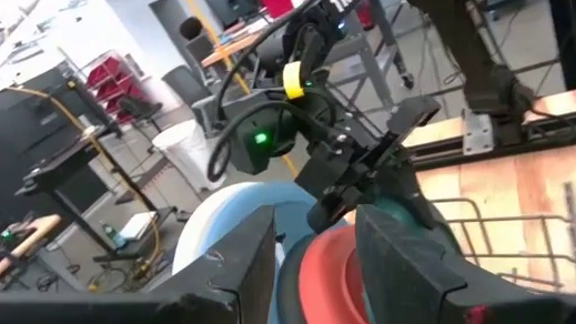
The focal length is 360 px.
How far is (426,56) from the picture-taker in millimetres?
3300

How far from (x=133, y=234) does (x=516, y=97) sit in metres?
2.857

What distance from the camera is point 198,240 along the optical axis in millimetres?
422

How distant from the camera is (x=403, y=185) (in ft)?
1.140

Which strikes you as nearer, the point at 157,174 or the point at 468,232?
the point at 468,232

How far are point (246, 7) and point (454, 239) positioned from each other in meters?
4.617

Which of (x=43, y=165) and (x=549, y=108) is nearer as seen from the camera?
(x=549, y=108)

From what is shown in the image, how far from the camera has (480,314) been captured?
5.1 centimetres

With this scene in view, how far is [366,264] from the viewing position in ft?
0.316

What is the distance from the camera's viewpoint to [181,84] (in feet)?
11.248

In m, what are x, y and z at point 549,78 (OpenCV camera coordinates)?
(1.548, -0.495, 2.096)

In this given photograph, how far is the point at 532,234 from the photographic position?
0.517 meters

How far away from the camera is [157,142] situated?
10.493ft

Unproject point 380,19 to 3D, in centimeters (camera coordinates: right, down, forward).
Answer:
(72.2, -111.8, 279.6)

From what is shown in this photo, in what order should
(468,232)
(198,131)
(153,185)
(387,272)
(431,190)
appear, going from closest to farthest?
(387,272), (468,232), (431,190), (198,131), (153,185)

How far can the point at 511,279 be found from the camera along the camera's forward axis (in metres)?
0.478

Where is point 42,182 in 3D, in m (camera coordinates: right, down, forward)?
(-1.578, 0.132, 2.294)

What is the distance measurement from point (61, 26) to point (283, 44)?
5744mm

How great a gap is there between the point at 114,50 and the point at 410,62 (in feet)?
13.432

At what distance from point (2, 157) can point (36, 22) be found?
136.02 inches

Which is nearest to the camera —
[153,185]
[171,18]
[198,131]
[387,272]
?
[387,272]

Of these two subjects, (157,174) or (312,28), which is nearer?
(312,28)

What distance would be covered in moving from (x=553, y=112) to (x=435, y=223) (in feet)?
1.733
